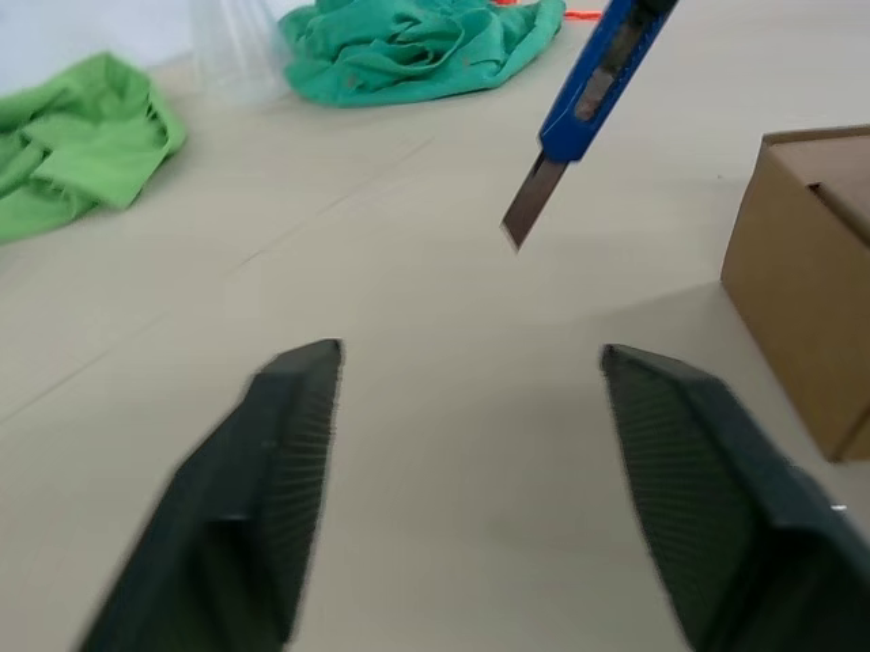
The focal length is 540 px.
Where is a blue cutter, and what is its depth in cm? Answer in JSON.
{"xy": [630, 26], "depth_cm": 12.6}
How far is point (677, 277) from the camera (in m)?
0.23
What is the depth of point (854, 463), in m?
0.16
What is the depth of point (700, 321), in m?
0.21
